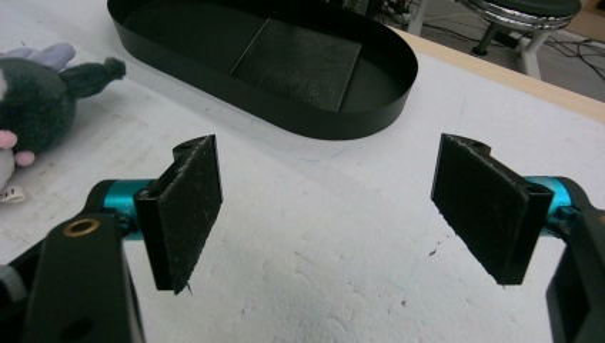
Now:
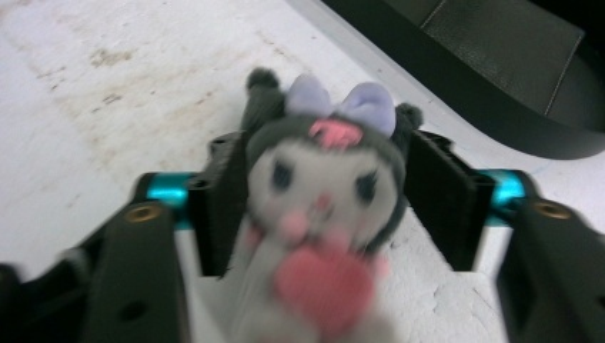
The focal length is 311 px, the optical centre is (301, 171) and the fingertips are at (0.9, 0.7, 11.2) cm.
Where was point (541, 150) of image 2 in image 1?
[344, 134]
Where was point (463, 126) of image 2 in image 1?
[280, 134]
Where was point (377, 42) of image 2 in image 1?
[203, 88]
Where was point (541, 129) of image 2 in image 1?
[339, 120]
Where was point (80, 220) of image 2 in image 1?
out of view
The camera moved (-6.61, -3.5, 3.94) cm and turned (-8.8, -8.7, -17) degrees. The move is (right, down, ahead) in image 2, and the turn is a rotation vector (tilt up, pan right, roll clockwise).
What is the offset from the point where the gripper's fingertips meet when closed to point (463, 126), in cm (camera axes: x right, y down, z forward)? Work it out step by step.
In image 1: (280, 134)
Lens distortion: small
With the camera's turn undone = (280, 134) rotated by (8.8, 8.7, 17) degrees = (346, 87)
Shift in x = 346 - 463 = -117 px
Pixels from centre = 346 - 301 = 45 px
Depth = (focal length * move right - pixels from centre * move ahead) / shift = (311 * (-6.61) - 45 * 3.94) / (-117) = (-2055.71 - 177.3) / (-117) = -2233.01 / (-117) = 19.1 cm
Right of the camera = (x - centre x) * depth / focal length = (463 - 301) * 19.1 / 311 = 9.9 cm
Down from the camera = (y - centre y) * depth / focal length = (126 - 171) * 19.1 / 311 = -2.8 cm
From the fingertips = (right, down, depth) - fingertips = (9.9, -2.8, 19.1) - (0.9, 0.7, 11.2) = (9.0, -3.5, 7.9) cm
Would the fingertips close on that exact spot? no
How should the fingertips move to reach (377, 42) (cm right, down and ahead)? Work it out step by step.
In image 1: (203, 88)
Lens distortion: small
With the camera's turn undone = (203, 88) rotated by (8.8, 8.7, 17) degrees = (284, 19)
Shift in x = 284 - 377 = -93 px
Pixels from centre = 284 - 301 = -17 px
Depth = (focal length * move right - pixels from centre * move ahead) / shift = (311 * (-6.61) - (-17) * 3.94) / (-93) = (-2055.71 - (-66.98)) / (-93) = -1988.73 / (-93) = 21.4 cm
Right of the camera = (x - centre x) * depth / focal length = (377 - 301) * 21.4 / 311 = 5.2 cm
Down from the camera = (y - centre y) * depth / focal length = (42 - 171) * 21.4 / 311 = -8.9 cm
From the fingertips = (right, down, depth) - fingertips = (5.2, -8.9, 21.4) - (0.9, 0.7, 11.2) = (4.3, -9.6, 10.2) cm
Would the fingertips close on that exact spot? no
